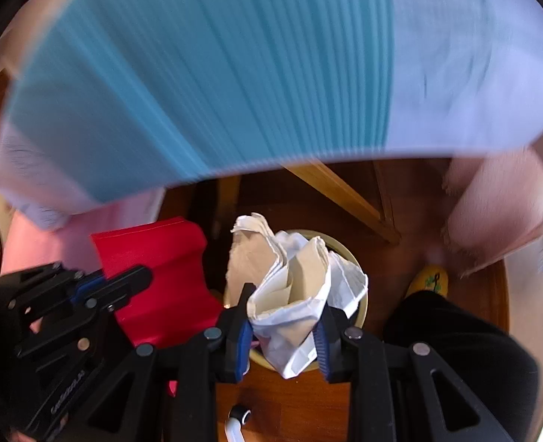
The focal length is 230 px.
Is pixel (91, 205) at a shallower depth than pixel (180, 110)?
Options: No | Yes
No
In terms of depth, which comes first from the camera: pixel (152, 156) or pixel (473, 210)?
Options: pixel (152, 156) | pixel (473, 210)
pixel (152, 156)
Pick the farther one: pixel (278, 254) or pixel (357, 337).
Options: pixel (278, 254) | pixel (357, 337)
pixel (278, 254)
